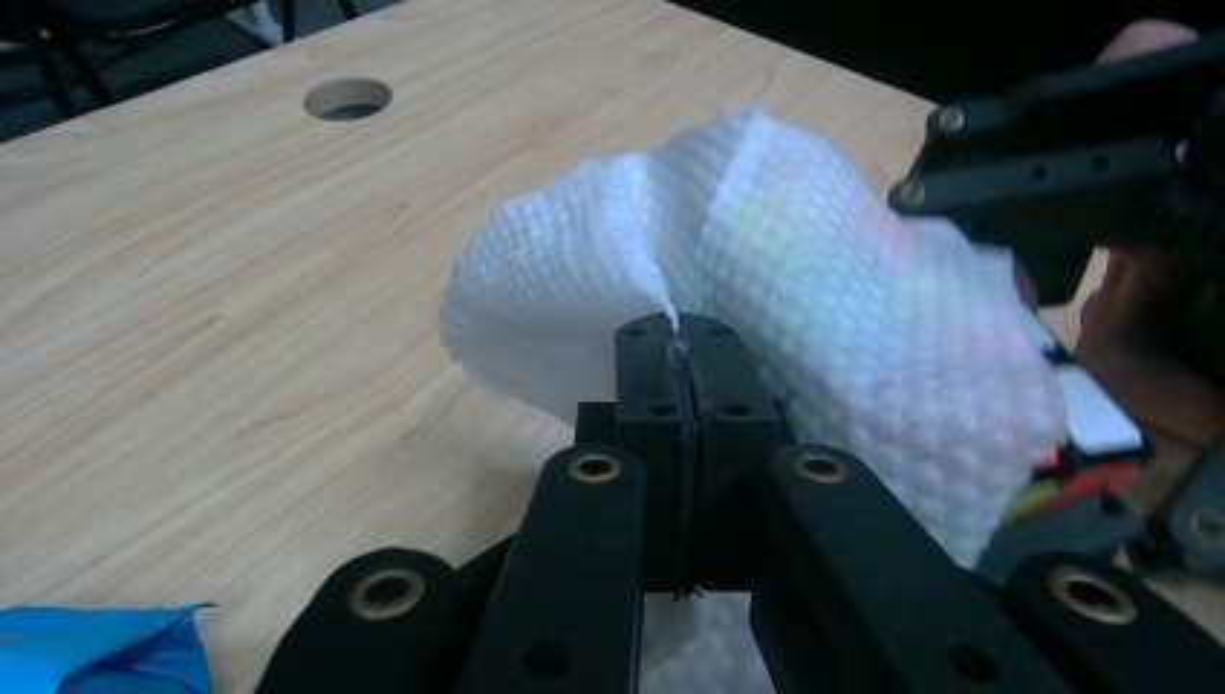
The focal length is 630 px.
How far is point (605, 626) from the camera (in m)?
0.051
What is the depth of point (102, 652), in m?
0.127
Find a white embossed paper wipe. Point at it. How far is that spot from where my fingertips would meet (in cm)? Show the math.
Where the fingertips would meet: at (665, 389), depth ≈ 11.4 cm
White embossed paper wipe: at (810, 305), depth ≈ 9.9 cm
Forward = object depth - fingertip depth = 9.9 - 11.4 = -1.5 cm
Right of the fingertips ≈ 2.2 cm
Down from the fingertips ≈ -1.4 cm
Total distance = √(forward² + right² + down²) = √((-1.5)² + 2.2² + (-1.4)²) = 3.0 cm
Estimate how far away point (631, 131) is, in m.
0.356
